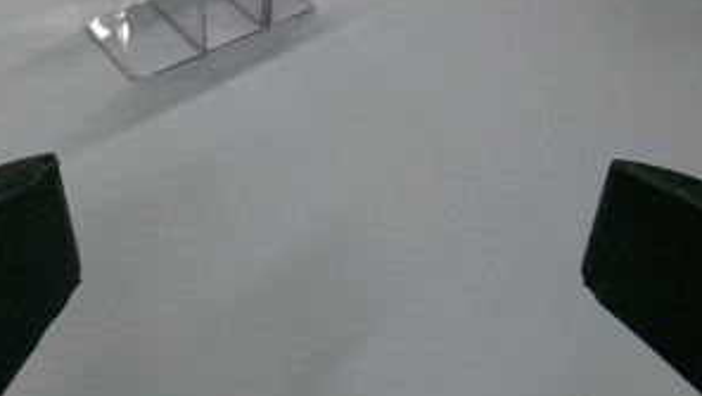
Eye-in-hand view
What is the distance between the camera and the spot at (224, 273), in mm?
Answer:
203
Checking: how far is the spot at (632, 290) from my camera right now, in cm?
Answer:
8.4
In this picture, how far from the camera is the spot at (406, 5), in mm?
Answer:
343
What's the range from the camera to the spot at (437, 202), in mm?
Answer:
249
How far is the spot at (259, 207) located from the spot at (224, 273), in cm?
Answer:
3.7
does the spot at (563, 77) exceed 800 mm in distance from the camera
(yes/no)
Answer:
No.
